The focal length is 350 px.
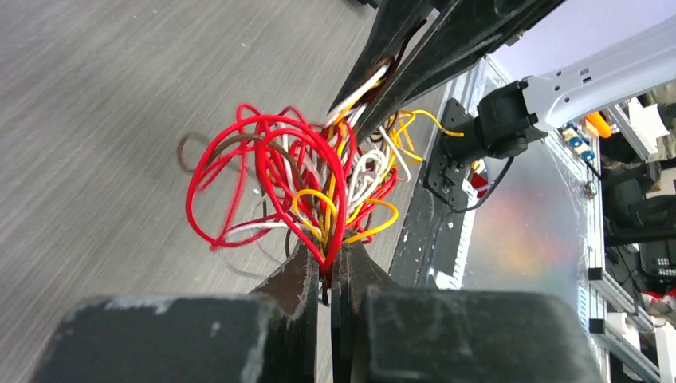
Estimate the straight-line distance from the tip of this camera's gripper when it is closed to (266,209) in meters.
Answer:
0.219

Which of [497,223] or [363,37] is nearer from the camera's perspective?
[363,37]

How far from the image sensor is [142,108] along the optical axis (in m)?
0.314

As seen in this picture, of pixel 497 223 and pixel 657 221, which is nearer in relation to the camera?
pixel 497 223

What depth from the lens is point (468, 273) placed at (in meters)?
0.512

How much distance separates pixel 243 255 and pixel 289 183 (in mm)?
220

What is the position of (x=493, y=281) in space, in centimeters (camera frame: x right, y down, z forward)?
(24.4, 14.0, 54.0)

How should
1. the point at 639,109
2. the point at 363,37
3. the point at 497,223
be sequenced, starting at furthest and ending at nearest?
the point at 639,109 → the point at 497,223 → the point at 363,37

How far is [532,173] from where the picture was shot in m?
0.717

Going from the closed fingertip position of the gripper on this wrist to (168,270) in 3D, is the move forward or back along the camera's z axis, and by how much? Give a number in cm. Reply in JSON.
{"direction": "forward", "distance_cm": 14.2}

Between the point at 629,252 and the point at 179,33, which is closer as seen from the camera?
the point at 179,33

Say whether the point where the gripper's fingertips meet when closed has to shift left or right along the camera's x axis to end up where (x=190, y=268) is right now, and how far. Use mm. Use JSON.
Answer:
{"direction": "left", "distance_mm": 127}

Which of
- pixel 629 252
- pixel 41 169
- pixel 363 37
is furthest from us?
pixel 629 252

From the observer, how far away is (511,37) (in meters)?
0.151

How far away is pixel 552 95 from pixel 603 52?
2.45 inches

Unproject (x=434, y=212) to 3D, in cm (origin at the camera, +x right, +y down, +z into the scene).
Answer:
(14.2, 3.0, 50.6)

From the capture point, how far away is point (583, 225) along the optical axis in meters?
0.794

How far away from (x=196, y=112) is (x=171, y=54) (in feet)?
0.211

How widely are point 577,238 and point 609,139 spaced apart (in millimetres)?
777

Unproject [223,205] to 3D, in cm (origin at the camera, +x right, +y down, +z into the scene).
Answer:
(-11.1, 1.3, 33.4)

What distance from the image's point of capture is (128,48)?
321 millimetres

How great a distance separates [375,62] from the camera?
0.444 feet

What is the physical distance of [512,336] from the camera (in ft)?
0.104

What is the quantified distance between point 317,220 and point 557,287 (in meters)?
0.694

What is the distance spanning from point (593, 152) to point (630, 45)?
0.630 metres

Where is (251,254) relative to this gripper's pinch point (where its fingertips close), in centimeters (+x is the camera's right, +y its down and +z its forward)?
(-8.1, 4.2, 18.8)

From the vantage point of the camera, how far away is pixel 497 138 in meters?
0.464
